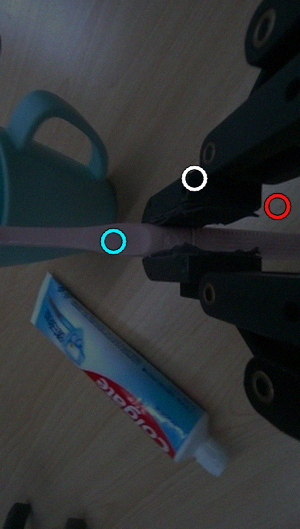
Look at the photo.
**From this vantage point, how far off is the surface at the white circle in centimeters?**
7.3 cm

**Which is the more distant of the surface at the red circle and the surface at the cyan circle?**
the surface at the red circle

